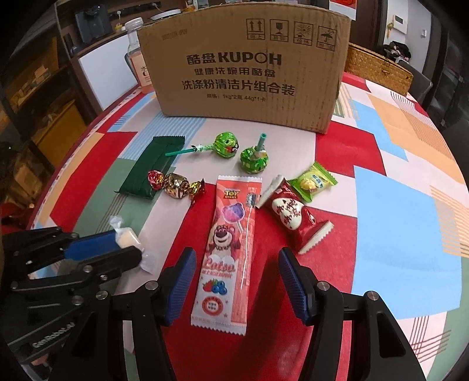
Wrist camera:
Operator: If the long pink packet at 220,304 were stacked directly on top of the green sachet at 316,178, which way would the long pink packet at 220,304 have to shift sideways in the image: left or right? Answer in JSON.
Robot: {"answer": "right"}
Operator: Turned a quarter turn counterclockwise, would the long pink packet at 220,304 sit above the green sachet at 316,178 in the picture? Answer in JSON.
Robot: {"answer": "no"}
